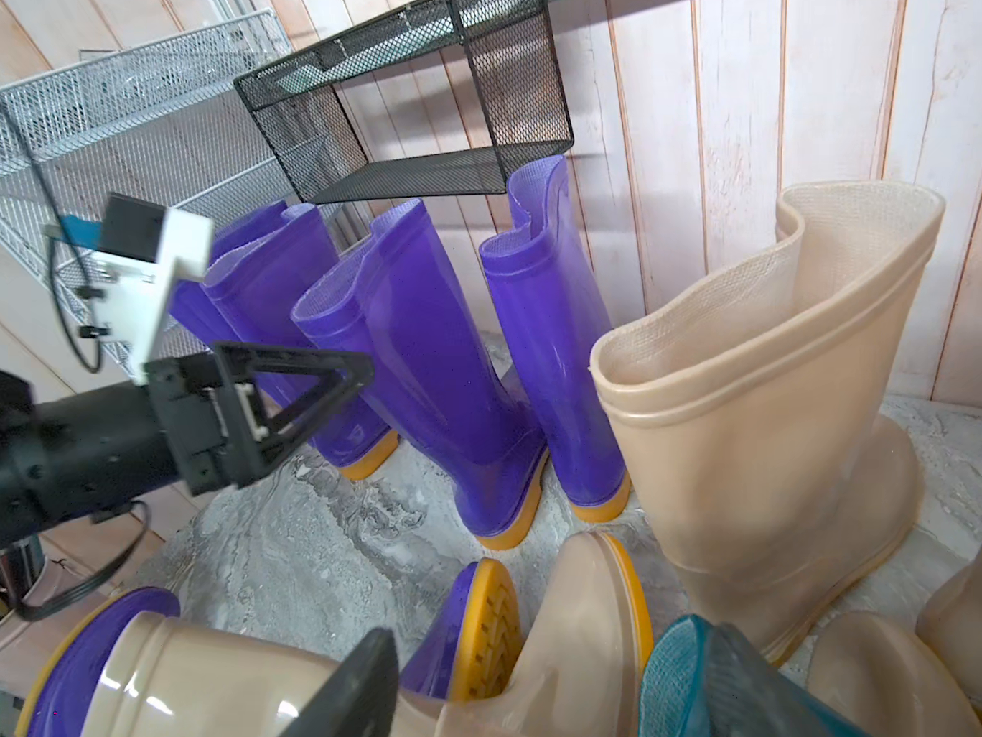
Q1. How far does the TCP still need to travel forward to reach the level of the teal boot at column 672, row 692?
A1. 4.2 centimetres

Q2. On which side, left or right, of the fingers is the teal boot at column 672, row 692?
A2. right

